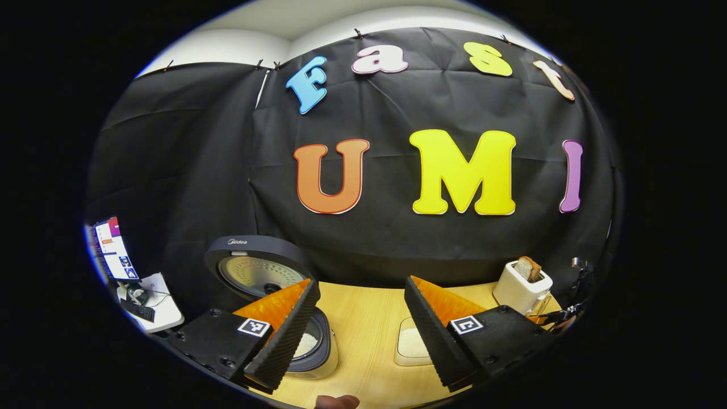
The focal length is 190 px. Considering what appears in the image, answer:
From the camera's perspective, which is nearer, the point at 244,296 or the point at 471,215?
the point at 244,296

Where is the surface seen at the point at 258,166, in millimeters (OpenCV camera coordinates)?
(-498, -220, 745)

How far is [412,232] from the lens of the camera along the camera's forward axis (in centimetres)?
53.4

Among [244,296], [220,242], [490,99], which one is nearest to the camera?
[220,242]

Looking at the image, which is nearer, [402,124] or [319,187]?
[402,124]

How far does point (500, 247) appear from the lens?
17.74 inches

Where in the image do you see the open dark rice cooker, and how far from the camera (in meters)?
[259, 273], 0.288 meters

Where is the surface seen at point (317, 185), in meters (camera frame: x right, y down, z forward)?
(-0.165, -0.088, 0.649)

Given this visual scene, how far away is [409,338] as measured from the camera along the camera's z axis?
1.043ft

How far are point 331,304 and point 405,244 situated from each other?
0.347 metres

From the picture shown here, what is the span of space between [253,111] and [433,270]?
1.205m

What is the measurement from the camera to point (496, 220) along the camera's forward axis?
43.4 cm

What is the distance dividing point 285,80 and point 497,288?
4.678 feet

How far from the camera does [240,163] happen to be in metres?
0.718

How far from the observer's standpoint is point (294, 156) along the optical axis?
2.292 feet

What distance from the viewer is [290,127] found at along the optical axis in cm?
70.8

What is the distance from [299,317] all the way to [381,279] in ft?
1.920

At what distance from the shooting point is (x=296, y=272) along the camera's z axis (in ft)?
0.942
